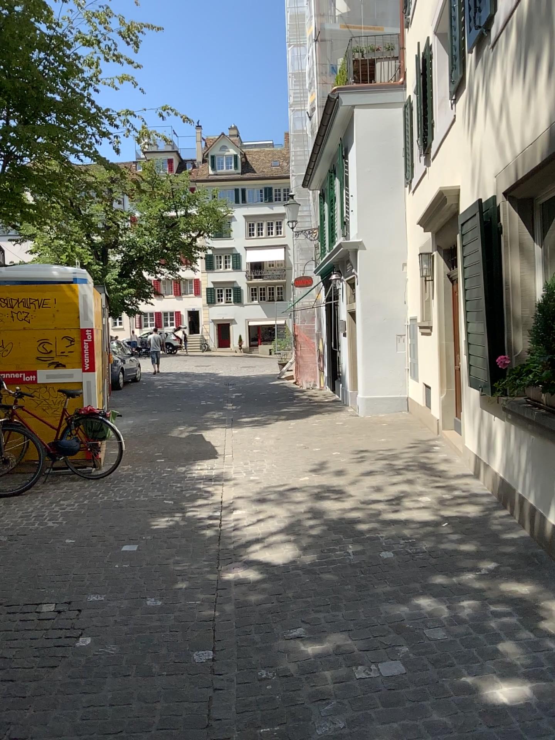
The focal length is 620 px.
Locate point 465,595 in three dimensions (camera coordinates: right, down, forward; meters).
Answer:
(1.01, 1.23, 3.34)

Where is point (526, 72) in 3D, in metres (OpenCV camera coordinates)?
(1.52, -1.81, 3.79)

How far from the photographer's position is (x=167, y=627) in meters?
3.25

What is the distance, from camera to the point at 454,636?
2.93m

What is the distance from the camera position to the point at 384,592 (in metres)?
3.46

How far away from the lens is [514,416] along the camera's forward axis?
4199 millimetres

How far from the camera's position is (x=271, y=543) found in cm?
442

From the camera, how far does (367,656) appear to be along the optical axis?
111 inches

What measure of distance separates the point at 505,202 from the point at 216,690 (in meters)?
3.73

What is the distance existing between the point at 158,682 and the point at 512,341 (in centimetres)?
339

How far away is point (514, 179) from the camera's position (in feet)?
13.3

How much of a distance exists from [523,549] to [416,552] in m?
0.66

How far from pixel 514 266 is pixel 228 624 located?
3.21m

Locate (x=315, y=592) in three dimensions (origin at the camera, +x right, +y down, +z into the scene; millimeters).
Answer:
(209, 1292, 3547)

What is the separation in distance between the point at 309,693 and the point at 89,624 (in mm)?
1342

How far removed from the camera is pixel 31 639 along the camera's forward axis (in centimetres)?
314

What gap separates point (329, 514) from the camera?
4.96 m
